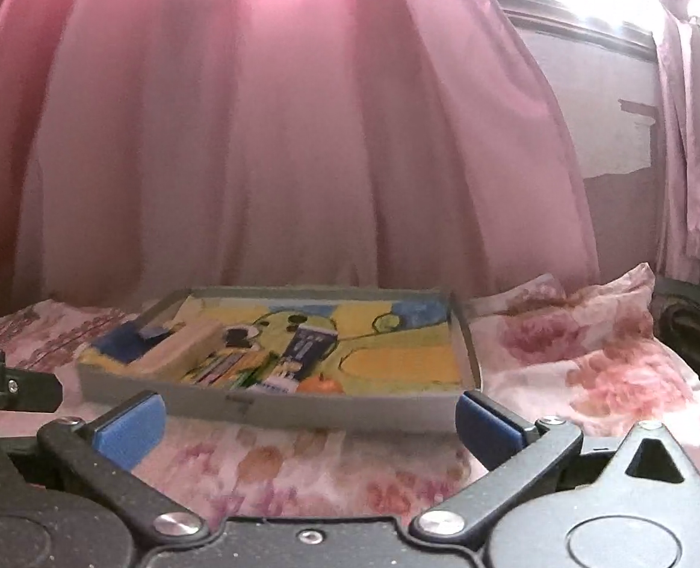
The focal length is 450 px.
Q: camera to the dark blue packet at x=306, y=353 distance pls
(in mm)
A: 433 millimeters
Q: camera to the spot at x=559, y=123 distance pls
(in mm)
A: 457 millimeters
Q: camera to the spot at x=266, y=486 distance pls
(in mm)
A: 291 millimeters
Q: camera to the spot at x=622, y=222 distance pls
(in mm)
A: 696 millimeters
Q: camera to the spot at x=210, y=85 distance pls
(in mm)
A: 620 millimeters
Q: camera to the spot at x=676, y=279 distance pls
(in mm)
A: 631 millimeters
